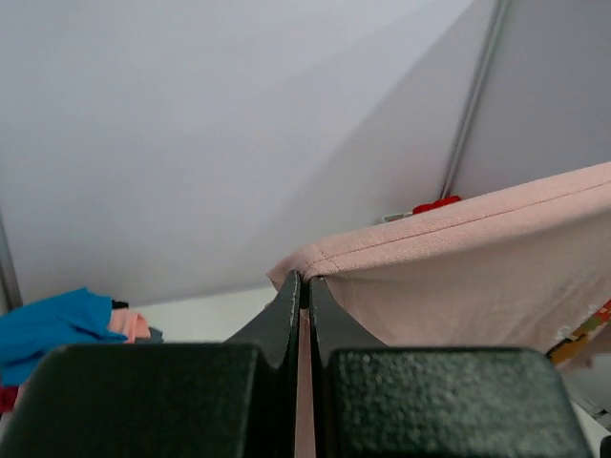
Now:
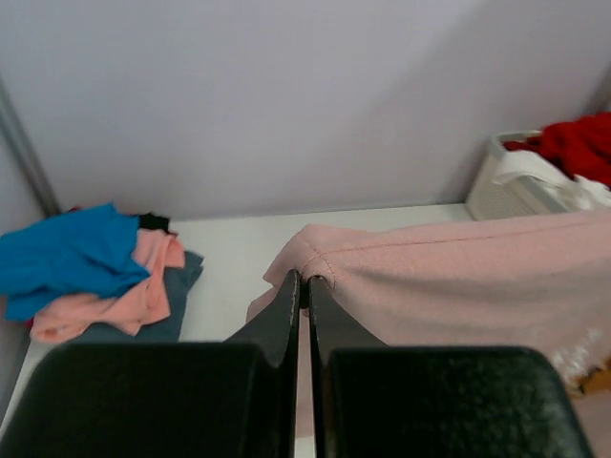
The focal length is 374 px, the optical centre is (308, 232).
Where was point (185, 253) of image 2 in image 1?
[149, 327]
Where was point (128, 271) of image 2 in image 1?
[109, 336]
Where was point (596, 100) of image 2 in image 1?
[443, 189]
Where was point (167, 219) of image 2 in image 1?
[126, 304]
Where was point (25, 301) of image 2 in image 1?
[20, 367]
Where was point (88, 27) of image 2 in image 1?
[78, 153]
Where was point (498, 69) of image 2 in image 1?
[374, 171]
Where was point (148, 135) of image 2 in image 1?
[114, 231]
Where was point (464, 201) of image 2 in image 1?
hidden
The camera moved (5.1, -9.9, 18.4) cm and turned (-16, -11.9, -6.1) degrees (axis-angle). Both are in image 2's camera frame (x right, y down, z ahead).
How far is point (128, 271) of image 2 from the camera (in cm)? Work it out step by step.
Match in image 1: (109, 336)
Lens distortion: small
Without the rotation = (109, 336) rotated by (16, 11.9, 6.1) degrees = (201, 210)
Parallax in x = 201 − 128 = 73 px
Pixels from centre = 201 − 308 = -107 px
Depth = (focal length × move right − pixels from centre × move ahead) / parallax = (374 × 5.1 − (-107) × 18.4) / 73 = (1907.4 − (-1968.8)) / 73 = 3876.2 / 73 = 53.1 cm
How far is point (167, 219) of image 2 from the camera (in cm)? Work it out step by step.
Match in image 1: (126, 304)
Lens distortion: small
Without the rotation = (126, 304) rotated by (16, 11.9, 6.1) degrees = (215, 183)
Parallax in x = 215 − 167 = 48 px
Pixels from centre = 215 − 308 = -93 px
Depth = (focal length × move right − pixels from centre × move ahead) / parallax = (374 × 5.1 − (-93) × 18.4) / 48 = (1907.4 − (-1711.2)) / 48 = 3618.6 / 48 = 75.4 cm
